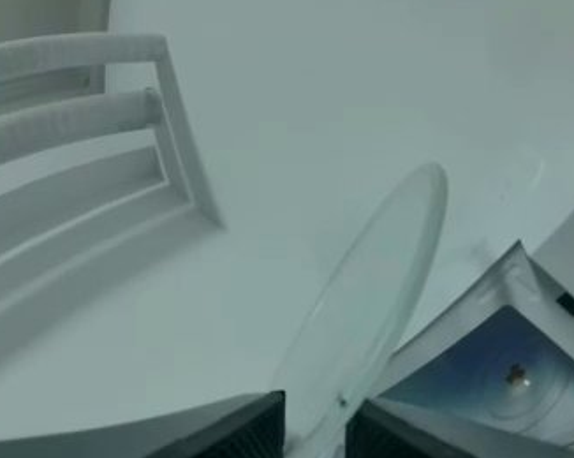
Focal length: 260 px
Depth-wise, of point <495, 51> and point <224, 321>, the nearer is point <495, 51>.
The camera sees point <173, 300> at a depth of 67.1 cm.
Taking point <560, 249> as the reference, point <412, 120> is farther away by 32.9 cm.
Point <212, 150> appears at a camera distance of 80.7 cm.
